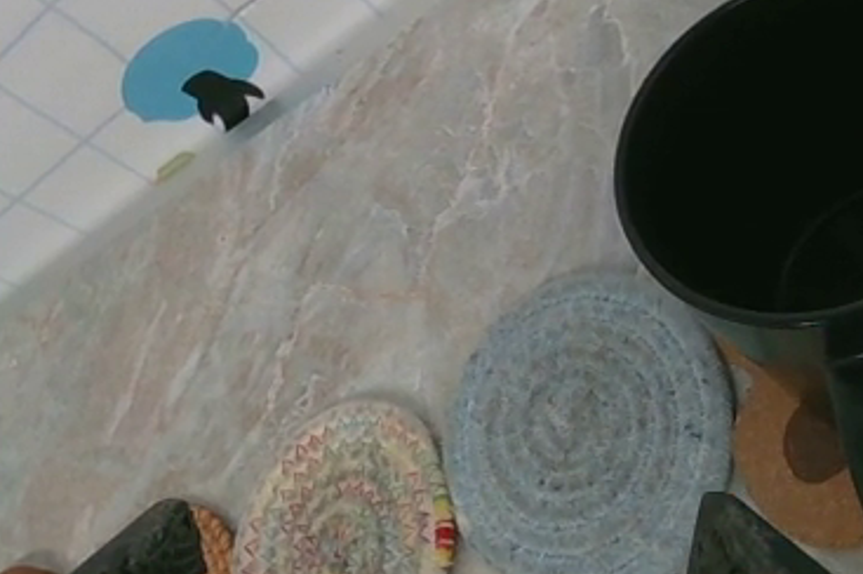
**Question:** In normalised coordinates running from -1 at the left edge to +1 at the right edge, is the black cup @ x=835, y=187's horizontal coordinate positive or negative?
A. negative B. positive
**Answer:** B. positive

**Question:** Which word, left or right, makes 'the black cup @ x=835, y=187 is not to the ___ of the gripper' false from the camera's view?
A. left B. right
**Answer:** B. right

